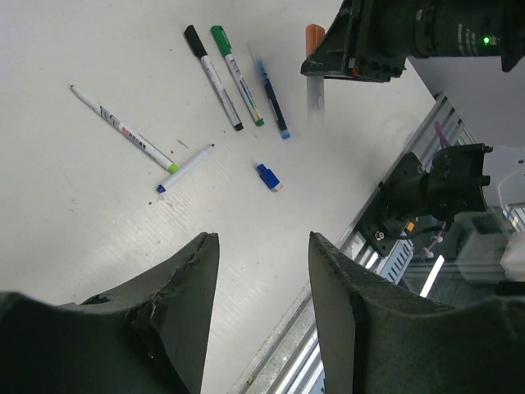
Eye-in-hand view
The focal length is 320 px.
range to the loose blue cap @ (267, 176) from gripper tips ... 10.1in.
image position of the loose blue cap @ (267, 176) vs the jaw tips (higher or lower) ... Higher.
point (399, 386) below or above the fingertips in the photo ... Below.
